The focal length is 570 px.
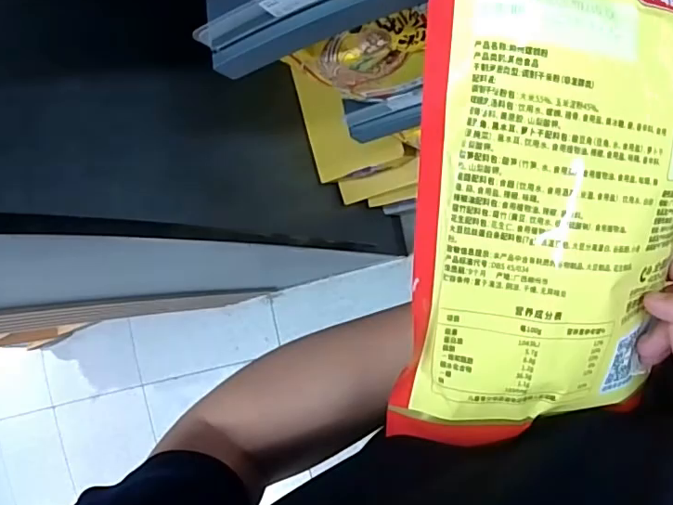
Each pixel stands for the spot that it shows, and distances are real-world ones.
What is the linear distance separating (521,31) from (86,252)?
162.4 cm

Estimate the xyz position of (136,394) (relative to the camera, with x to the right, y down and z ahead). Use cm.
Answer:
(-71.4, 46.4, 187.3)

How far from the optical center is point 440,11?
0.188 metres

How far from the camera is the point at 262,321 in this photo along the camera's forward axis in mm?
1647

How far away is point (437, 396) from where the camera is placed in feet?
0.816

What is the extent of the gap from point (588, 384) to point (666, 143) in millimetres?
117

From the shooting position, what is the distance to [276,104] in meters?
0.943

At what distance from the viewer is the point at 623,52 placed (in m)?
0.184

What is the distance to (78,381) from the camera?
2030mm

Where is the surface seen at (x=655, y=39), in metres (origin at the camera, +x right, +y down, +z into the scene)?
(0.117, -0.089, 0.185)

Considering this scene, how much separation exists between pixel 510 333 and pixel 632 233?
6.6 cm

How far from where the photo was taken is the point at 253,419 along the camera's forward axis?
322mm

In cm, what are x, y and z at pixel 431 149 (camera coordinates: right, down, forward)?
(3.5, -4.0, 21.3)

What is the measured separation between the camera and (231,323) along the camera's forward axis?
5.644 feet

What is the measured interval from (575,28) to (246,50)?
36.5 cm

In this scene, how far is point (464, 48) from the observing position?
0.628 ft
